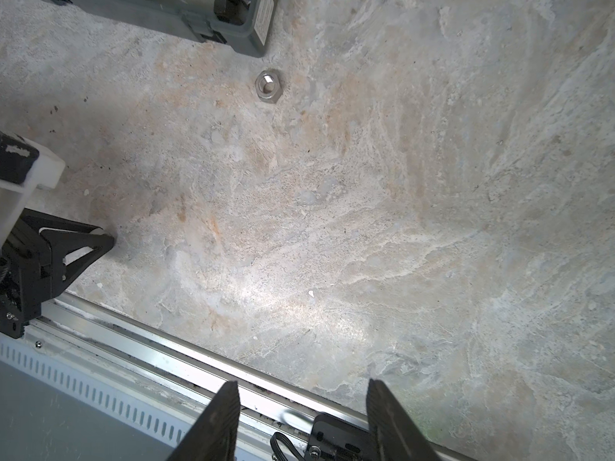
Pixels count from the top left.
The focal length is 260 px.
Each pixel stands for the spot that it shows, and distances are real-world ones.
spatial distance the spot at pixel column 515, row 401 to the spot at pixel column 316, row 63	35.9cm
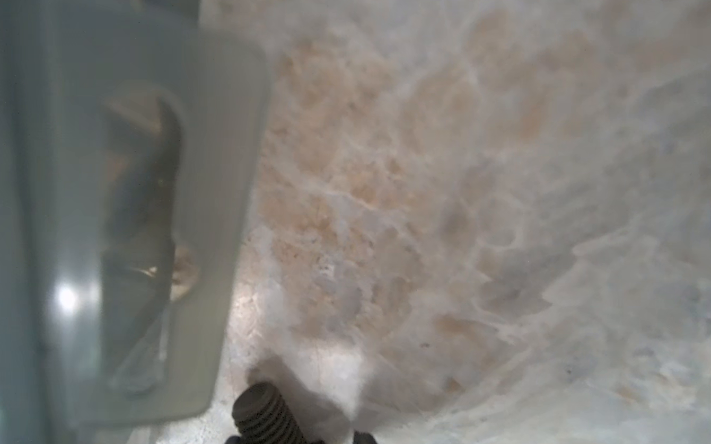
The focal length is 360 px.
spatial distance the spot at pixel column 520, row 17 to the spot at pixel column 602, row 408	8.7cm
